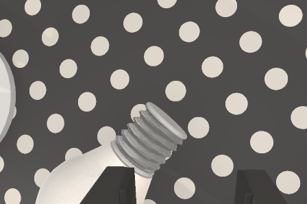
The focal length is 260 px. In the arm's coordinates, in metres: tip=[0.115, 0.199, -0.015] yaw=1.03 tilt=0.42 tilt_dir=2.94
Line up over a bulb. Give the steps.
Bulb: pixel (114, 152)
Going straight down, the gripper lands at: (199, 169)
Error right in the picture ~ -0.034 m
Error up in the picture ~ 0.011 m
Picture right, in the arm's axes = (cos(yaw), sin(yaw)) = (cos(1.03), sin(1.03)) = (0.515, 0.857)
Picture up, in the arm's axes = (-sin(yaw), cos(yaw)) = (-0.857, 0.515)
Move = error right * picture right + error up * picture up = -0.034 * (0.515, 0.857) + 0.011 * (-0.857, 0.515) = (-0.027, -0.023) m
New position = tip + move = (0.115, 0.199) + (-0.027, -0.023) = (0.088, 0.176) m
Distance to move = sqrt((-0.027)**2 + (-0.023)**2) = 0.035 m
Already lined up (within 0.02 m)? 0.035 >= 0.02, so no
